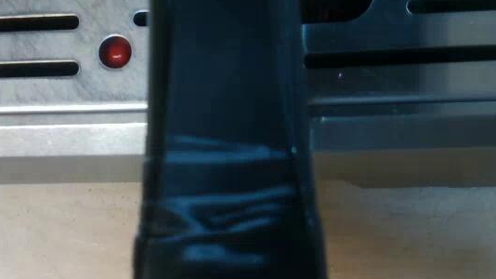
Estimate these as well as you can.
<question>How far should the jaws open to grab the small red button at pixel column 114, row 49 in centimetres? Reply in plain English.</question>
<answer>My estimate is 1.0 centimetres.</answer>
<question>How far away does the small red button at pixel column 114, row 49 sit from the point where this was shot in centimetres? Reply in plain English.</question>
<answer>Around 18.7 centimetres.</answer>
